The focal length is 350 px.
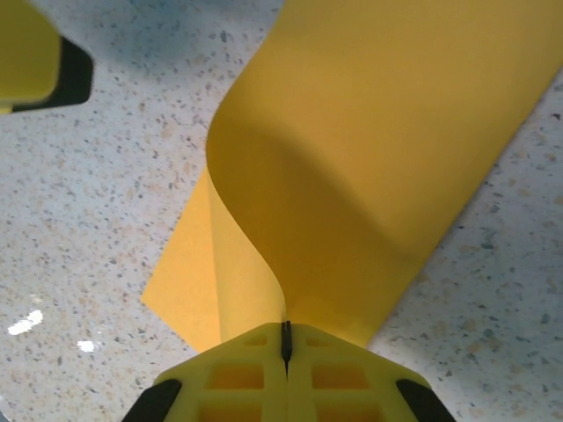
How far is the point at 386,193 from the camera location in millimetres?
117

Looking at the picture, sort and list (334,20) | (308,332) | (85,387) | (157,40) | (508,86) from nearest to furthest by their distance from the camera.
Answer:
1. (308,332)
2. (508,86)
3. (334,20)
4. (157,40)
5. (85,387)

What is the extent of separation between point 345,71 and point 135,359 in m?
0.162

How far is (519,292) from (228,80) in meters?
0.131

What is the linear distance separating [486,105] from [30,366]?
0.266m

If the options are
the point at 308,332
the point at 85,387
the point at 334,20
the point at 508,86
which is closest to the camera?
the point at 308,332

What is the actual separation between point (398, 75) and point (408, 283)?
7.1 centimetres

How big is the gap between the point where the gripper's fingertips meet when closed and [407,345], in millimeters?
49

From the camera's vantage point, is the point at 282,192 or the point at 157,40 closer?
the point at 282,192

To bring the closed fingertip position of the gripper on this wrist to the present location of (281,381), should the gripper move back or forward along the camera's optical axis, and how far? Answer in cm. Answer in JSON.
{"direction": "back", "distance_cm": 3.1}

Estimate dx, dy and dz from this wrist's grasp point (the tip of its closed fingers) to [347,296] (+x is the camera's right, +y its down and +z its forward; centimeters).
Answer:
(2.2, -0.5, 3.1)

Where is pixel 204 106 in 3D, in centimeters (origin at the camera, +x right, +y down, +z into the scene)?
(-3.4, -4.7, 15.0)

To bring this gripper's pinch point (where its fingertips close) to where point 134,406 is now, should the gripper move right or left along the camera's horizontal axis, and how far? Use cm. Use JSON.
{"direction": "left", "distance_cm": 2.5}

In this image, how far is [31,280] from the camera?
7.92 inches

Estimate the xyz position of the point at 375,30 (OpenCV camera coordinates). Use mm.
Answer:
(32, -65, 120)

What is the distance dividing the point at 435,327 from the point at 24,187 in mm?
229

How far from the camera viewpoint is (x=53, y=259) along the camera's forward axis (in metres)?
0.193

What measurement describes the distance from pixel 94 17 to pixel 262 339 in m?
0.187

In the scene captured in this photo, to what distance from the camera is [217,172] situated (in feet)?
0.478

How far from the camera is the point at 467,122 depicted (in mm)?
108

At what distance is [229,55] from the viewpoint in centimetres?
14.4

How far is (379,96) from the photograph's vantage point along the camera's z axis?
0.390 feet

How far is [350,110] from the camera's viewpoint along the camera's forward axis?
0.122 meters

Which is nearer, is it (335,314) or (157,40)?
(335,314)

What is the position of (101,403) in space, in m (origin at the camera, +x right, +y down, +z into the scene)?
(-0.095, 0.099, 0.179)

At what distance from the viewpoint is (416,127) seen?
11.4 cm

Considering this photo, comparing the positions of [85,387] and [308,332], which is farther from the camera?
[85,387]
